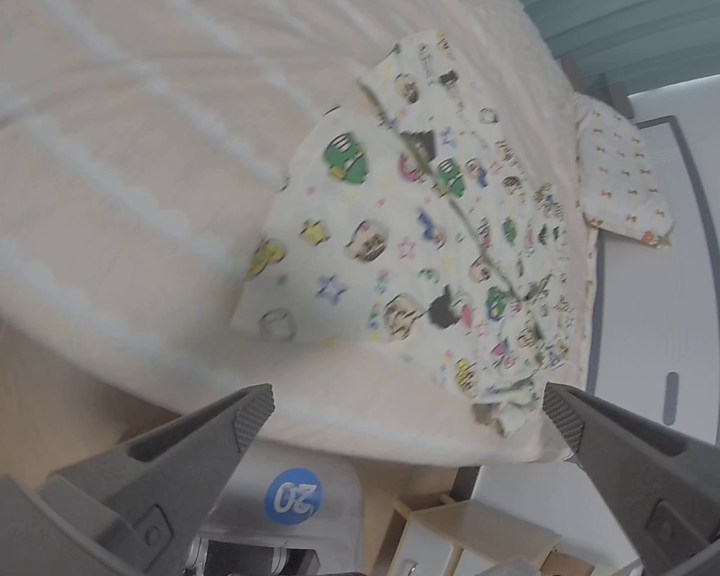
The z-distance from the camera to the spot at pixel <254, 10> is 190 mm.
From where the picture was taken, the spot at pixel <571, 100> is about 788 mm away.
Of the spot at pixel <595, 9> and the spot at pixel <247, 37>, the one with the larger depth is the spot at pixel <595, 9>.
